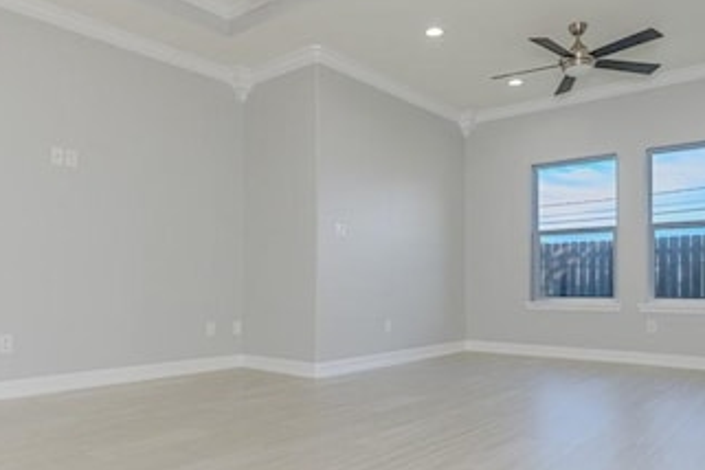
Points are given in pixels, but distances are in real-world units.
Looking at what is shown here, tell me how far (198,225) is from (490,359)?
3363mm

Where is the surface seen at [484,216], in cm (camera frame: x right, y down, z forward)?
(164, -20, 661)

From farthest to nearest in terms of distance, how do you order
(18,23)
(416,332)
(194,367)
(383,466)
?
(416,332)
(194,367)
(18,23)
(383,466)

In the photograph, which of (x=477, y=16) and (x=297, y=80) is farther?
(x=297, y=80)

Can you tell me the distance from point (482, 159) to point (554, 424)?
4.18 meters

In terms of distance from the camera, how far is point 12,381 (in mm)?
3899

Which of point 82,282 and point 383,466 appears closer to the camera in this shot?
point 383,466

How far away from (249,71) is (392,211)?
1.98m

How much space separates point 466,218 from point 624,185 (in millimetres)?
1850

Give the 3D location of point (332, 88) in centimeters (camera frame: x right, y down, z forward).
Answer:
(-16, -132, 512)

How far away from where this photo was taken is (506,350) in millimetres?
6267

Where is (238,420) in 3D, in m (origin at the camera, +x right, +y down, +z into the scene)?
(-0.68, 1.14, 3.24)

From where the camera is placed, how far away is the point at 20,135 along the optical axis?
4.11 metres

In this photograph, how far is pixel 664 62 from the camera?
507 centimetres

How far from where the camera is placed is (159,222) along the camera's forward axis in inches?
191

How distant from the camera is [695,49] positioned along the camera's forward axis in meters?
4.77

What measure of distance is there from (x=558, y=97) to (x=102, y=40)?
14.8 feet

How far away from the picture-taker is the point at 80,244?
436 centimetres

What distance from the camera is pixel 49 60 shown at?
4.31m

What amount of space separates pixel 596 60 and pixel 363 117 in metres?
2.13

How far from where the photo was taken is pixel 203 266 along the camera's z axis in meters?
5.15

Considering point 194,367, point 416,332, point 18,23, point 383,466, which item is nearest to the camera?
point 383,466
